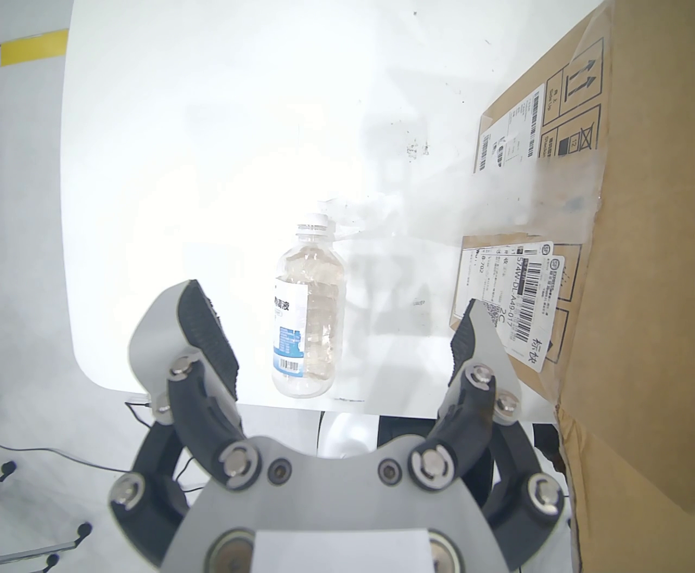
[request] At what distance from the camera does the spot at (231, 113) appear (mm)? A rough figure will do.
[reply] 270 millimetres
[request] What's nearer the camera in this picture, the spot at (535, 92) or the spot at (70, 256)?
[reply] the spot at (535, 92)
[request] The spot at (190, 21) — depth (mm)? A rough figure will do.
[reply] 252 millimetres
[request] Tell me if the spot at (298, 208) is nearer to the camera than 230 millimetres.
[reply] no
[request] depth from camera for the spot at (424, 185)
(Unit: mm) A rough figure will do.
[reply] 281 millimetres
